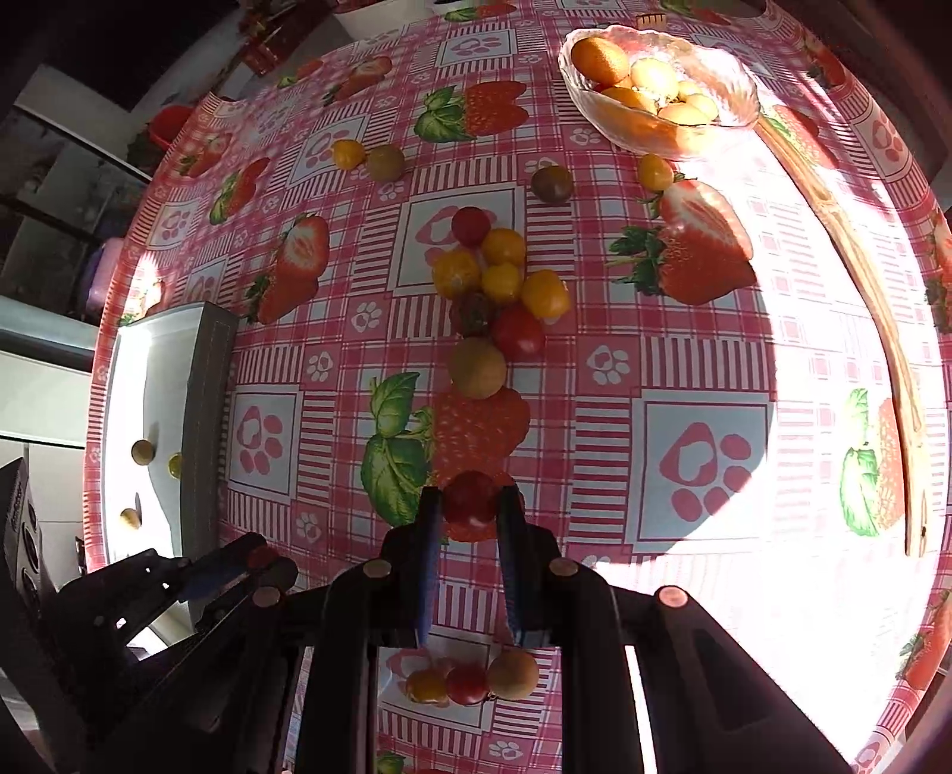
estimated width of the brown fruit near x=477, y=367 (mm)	24
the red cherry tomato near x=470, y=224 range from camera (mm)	164
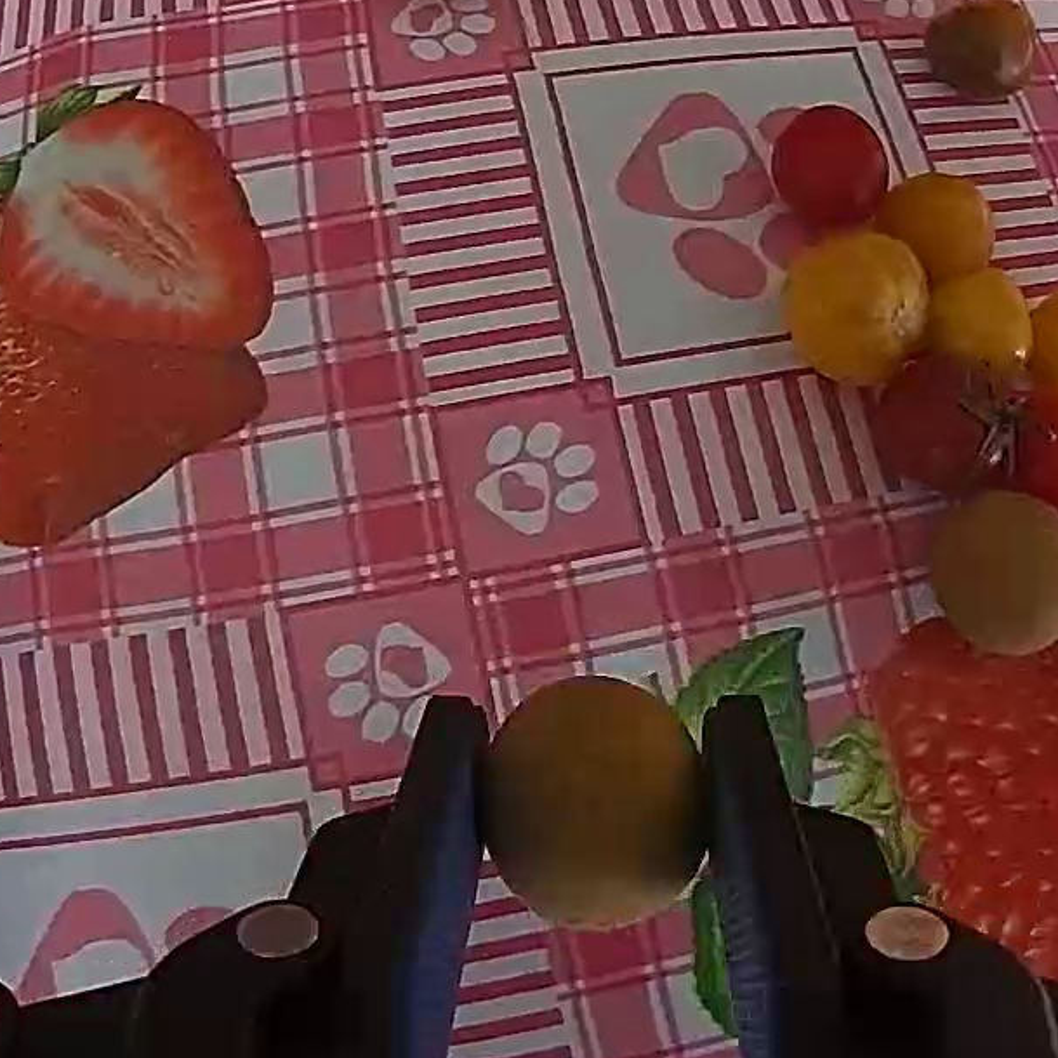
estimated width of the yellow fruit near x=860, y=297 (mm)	23
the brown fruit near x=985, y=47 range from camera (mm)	188
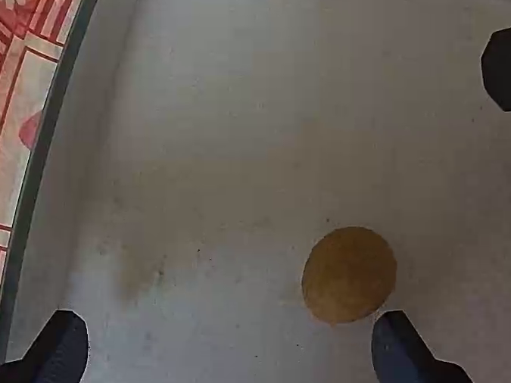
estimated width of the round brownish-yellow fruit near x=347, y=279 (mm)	26
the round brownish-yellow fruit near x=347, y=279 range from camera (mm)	113
